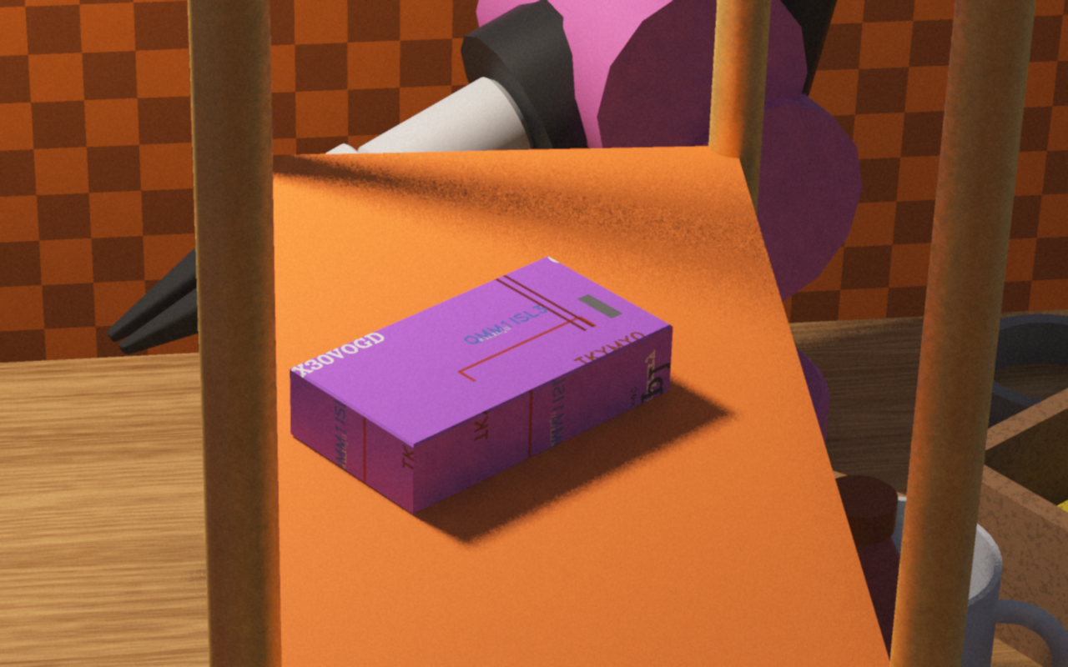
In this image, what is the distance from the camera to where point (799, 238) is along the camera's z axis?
1.530 metres

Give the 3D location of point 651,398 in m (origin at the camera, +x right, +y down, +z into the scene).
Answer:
(0.040, 0.022, 1.146)

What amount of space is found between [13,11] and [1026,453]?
0.588 metres

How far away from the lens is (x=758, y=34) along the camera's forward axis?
4.182ft

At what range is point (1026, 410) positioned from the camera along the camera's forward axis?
5.018 feet

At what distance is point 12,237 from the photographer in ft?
5.953

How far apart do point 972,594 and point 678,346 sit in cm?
31.2

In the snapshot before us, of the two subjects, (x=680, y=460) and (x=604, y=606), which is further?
(x=680, y=460)

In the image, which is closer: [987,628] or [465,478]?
[465,478]

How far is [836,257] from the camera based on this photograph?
6.213ft

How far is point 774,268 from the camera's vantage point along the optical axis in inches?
60.30

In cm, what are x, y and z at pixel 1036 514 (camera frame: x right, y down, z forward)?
(21.9, 7.9, 145.8)

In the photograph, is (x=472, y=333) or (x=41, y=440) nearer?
(x=472, y=333)

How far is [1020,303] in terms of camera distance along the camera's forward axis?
1.927 metres

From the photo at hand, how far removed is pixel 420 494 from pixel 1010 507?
0.460 metres

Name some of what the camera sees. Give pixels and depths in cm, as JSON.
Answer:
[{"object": "box", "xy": [479, 383], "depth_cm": 110.2}]

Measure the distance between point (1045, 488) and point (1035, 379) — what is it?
0.515ft

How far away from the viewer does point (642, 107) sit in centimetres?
145.9
